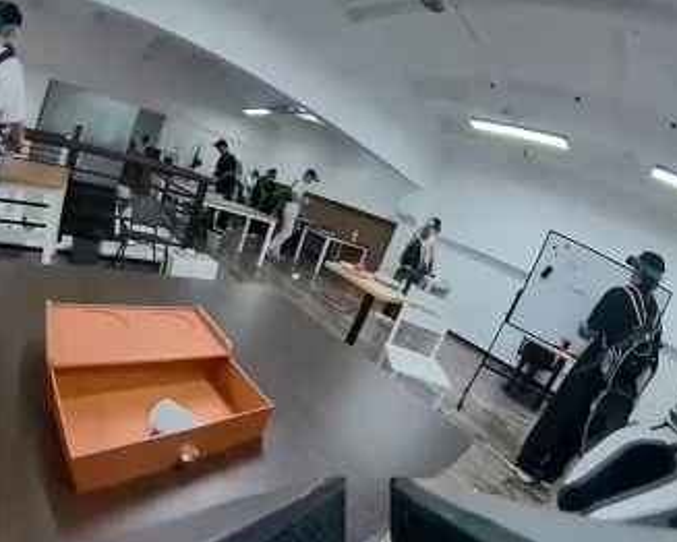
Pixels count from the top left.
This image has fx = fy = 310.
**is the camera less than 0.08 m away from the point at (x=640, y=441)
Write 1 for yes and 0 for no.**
0

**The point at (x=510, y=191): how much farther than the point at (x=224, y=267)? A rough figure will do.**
0.8 m

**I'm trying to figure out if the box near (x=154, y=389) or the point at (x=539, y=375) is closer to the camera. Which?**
The box near (x=154, y=389)

